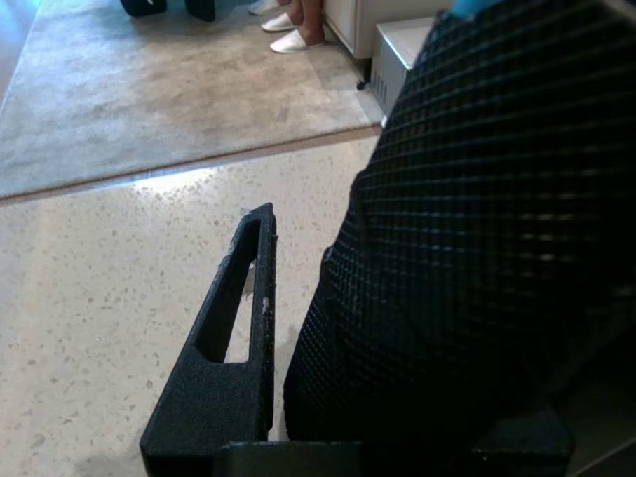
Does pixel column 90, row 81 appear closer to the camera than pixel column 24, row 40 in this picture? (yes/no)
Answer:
yes
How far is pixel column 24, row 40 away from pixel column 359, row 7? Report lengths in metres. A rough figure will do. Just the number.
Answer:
1.9
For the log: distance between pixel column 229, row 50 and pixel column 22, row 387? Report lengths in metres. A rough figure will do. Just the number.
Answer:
2.3
